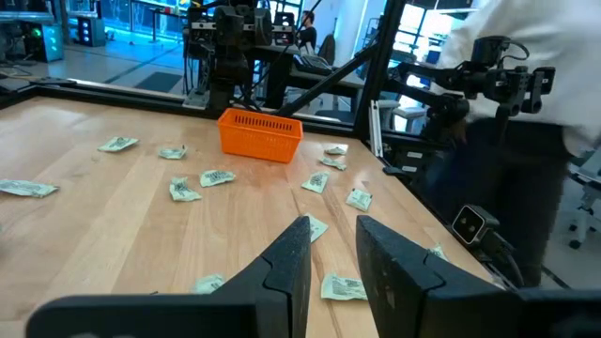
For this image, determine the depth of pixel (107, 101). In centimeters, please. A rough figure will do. 66
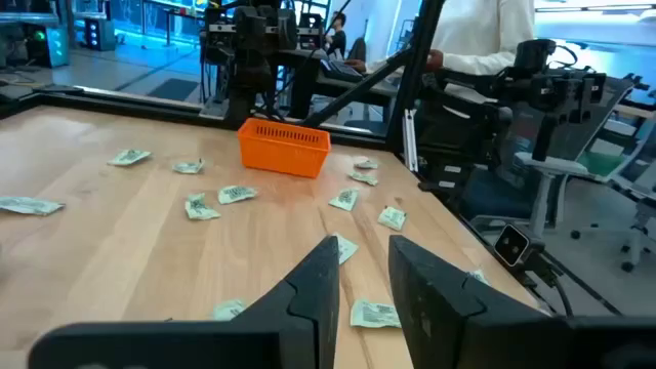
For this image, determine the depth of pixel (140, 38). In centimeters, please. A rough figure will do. 485
